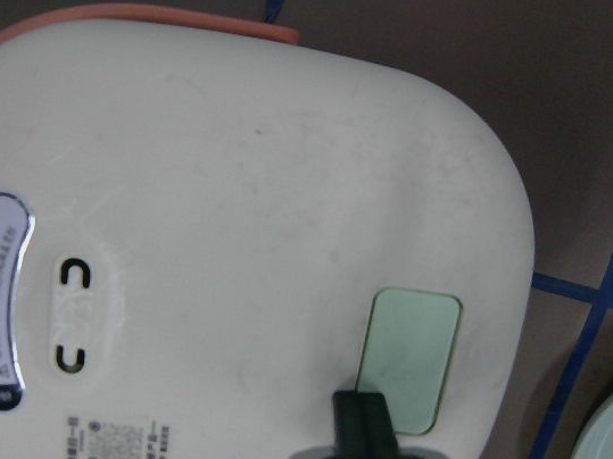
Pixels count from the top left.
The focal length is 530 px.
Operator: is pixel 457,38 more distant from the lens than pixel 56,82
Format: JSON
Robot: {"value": true}
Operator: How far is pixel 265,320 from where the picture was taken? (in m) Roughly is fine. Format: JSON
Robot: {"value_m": 0.15}
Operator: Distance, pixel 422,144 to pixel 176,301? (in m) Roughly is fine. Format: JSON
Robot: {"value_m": 0.08}
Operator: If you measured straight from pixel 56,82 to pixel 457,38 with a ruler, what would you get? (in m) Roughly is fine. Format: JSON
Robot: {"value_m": 0.23}
